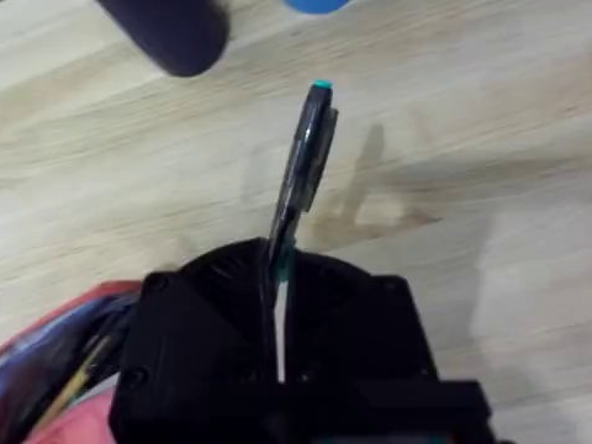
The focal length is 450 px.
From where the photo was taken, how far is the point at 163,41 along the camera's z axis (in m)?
0.327

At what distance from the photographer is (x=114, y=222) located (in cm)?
38.4

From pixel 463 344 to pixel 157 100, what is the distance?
312mm

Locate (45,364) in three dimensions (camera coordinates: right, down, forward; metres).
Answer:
(-0.188, 0.107, 0.330)

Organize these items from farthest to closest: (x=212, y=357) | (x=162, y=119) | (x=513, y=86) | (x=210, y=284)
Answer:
(x=162, y=119) → (x=513, y=86) → (x=210, y=284) → (x=212, y=357)

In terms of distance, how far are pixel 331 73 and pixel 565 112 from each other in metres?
0.170

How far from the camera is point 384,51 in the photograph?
353mm

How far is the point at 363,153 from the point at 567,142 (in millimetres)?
141

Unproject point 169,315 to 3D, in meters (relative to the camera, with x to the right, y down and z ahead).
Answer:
(-0.041, 0.030, 0.145)

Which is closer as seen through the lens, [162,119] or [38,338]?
[38,338]

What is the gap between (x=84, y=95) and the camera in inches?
15.66

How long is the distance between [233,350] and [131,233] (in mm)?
277

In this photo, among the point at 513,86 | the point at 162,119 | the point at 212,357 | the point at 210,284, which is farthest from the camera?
the point at 162,119

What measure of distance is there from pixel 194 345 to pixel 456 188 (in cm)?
25.8

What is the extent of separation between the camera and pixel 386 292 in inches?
6.13

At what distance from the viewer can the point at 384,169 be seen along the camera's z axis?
346mm

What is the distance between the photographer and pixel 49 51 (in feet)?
1.337

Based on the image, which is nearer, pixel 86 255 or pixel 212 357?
pixel 212 357

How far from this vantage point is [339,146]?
0.353m

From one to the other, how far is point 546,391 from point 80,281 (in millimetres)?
370

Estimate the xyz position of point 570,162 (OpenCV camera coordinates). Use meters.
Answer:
(0.191, -0.042, 0.324)

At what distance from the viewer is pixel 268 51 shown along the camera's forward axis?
37.0 centimetres
